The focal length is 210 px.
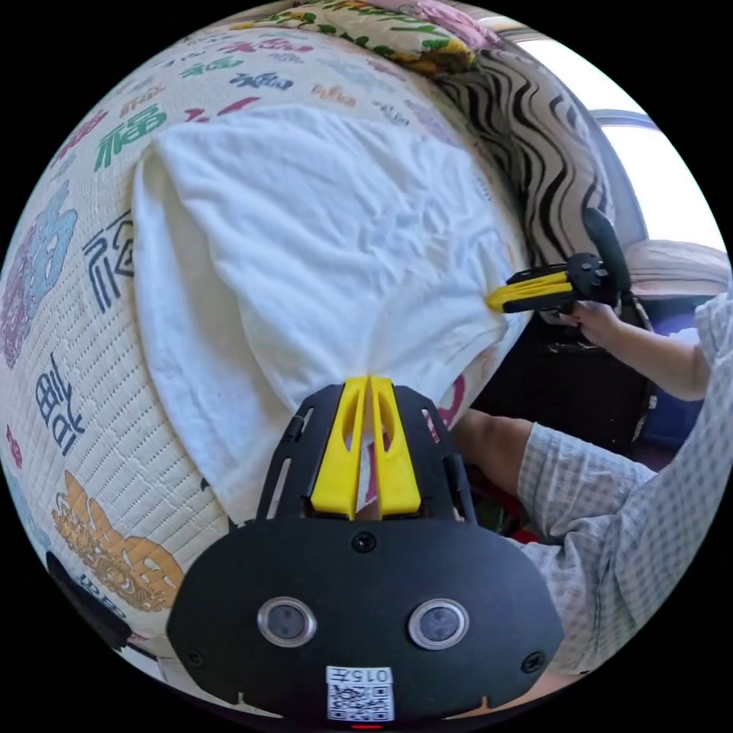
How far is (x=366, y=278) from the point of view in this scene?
16.1 centimetres

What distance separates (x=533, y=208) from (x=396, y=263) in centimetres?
56.1

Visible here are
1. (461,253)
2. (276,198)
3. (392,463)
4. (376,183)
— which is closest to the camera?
(392,463)

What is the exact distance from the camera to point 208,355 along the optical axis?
0.115 metres

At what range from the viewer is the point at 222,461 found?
122 mm

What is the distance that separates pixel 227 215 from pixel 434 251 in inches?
7.86

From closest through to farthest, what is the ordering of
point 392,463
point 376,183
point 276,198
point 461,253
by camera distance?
point 392,463 → point 276,198 → point 376,183 → point 461,253

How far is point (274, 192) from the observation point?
110 millimetres

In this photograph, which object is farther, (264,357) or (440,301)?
(440,301)

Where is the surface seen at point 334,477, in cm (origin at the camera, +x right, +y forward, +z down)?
(-1.3, 6.8, 3.6)

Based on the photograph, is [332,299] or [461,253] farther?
[461,253]

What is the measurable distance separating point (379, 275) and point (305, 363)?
94mm

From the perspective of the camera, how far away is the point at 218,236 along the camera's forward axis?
0.098 meters

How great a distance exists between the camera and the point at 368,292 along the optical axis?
166mm

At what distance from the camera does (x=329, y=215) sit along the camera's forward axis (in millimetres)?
137

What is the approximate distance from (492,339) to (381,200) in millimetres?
221

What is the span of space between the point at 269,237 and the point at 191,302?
0.067 m

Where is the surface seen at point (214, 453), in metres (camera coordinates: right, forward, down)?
(-0.108, 0.118, 0.056)

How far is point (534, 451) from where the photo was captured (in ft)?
0.945

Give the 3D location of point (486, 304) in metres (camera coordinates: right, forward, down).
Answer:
(0.159, 0.262, -0.093)

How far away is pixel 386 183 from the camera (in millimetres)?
165

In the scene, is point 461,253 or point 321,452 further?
point 461,253
